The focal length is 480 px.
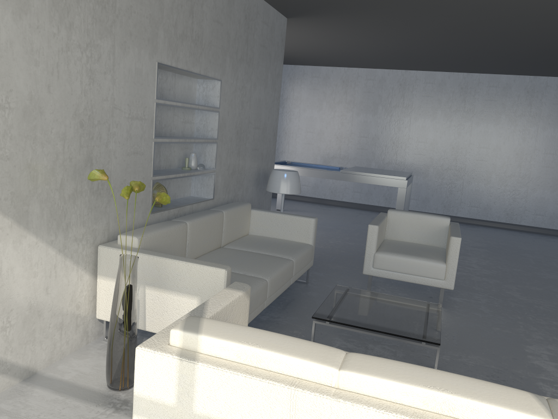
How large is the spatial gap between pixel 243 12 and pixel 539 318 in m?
3.54

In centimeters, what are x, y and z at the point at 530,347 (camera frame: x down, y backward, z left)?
(95, -331, -173)

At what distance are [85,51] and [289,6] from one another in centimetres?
273

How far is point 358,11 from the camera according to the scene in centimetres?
466

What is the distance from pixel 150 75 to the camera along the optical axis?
9.93 ft

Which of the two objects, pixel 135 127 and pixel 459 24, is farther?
pixel 459 24

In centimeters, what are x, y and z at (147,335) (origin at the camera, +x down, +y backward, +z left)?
(78, -299, 81)

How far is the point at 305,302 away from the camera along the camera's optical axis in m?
3.80

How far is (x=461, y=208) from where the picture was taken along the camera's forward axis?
8.26m

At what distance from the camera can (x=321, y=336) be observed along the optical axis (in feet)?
10.5

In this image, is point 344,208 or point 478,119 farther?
point 344,208

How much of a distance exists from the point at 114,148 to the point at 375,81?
6535 mm

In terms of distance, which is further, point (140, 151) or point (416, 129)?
point (416, 129)

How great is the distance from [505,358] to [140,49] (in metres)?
2.99

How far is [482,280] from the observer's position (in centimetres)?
489

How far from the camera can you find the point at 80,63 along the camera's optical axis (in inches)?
96.6

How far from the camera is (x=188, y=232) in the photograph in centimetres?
329

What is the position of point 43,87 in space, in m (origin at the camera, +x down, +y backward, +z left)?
(-0.57, -2.25, 1.10)

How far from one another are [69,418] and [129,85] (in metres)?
1.80

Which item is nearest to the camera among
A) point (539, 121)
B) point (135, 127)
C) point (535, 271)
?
point (135, 127)

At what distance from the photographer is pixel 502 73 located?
7680mm

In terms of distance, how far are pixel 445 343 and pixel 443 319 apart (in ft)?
1.52

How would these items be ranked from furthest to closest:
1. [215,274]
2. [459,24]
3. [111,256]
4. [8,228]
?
[459,24] → [111,256] → [215,274] → [8,228]
